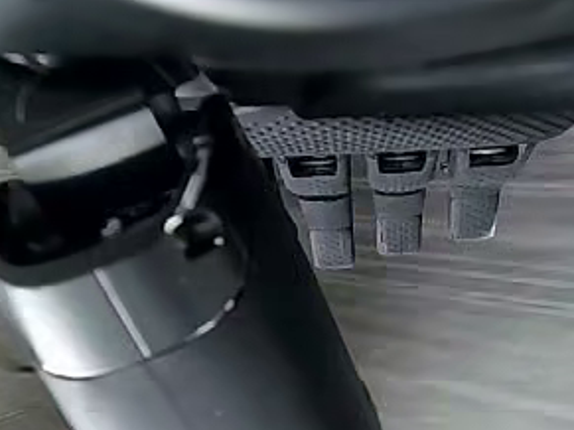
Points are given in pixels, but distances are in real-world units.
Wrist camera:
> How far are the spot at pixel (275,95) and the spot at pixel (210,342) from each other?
approx. 2.9 centimeters
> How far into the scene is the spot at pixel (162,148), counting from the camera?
approx. 6.3 centimeters
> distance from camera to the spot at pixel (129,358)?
approx. 6.3 centimeters
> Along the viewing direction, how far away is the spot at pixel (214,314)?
approx. 6.3 centimeters
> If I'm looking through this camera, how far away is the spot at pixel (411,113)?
approx. 7.3 centimeters
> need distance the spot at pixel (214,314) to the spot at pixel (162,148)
approx. 1.8 centimeters
